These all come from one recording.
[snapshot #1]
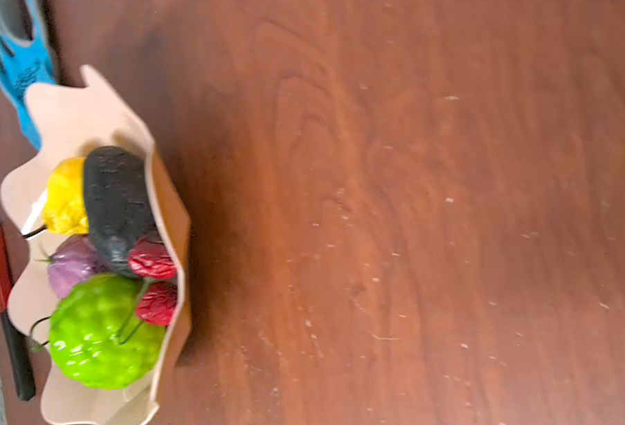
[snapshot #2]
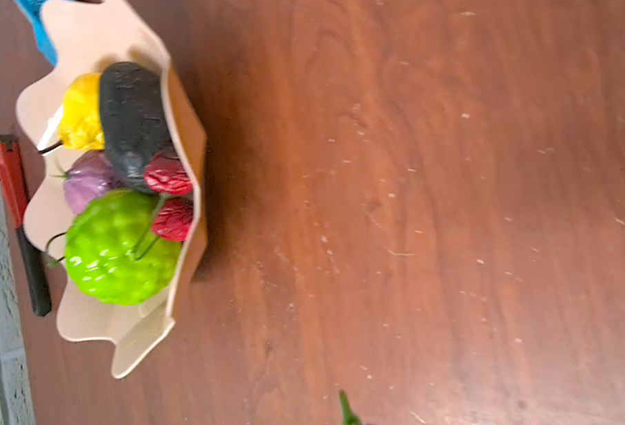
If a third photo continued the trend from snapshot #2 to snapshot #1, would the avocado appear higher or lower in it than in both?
lower
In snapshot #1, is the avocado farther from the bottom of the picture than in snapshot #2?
no
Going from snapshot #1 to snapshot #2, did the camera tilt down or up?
down
